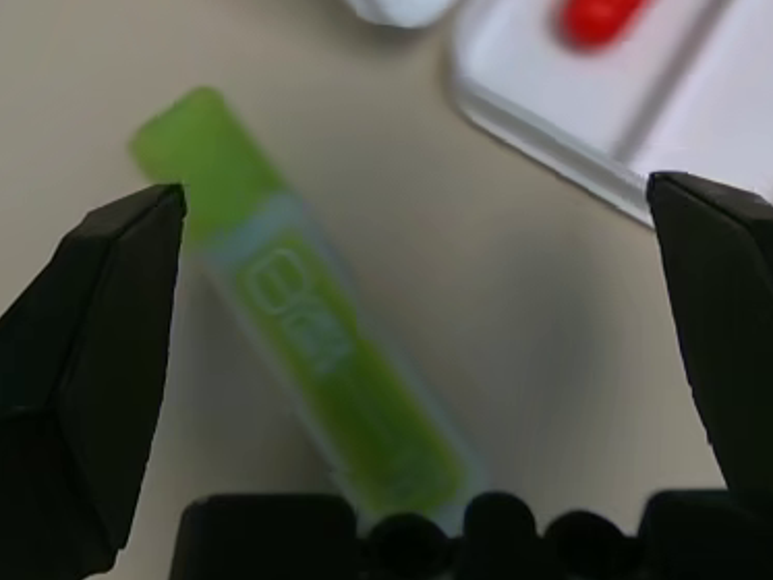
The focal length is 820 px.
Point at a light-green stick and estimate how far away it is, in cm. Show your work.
Location: (309, 317)
Opposite edges: (260, 351), (351, 290)
Size in the image = √((351 - 260)² + (351 - 290)²) = 110 px
Real size ≈ 2.3 cm
Distance from the camera = focal length · real size / size in the image = 820 · 2.3 / 110 = 17.1 cm
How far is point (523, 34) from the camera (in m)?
0.186
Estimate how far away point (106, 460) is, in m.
0.088
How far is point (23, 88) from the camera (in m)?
0.202
